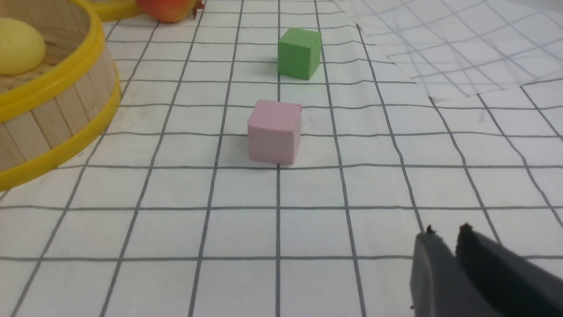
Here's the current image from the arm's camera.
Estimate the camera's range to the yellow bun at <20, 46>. Depth: 0.336 m.
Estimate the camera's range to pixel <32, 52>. Depth: 0.343 m.
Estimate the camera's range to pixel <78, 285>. Depth: 0.229 m.
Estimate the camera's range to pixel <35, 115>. Depth: 0.271 m.
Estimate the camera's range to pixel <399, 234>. Depth: 0.258 m.
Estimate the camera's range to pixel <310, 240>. Depth: 0.253 m.
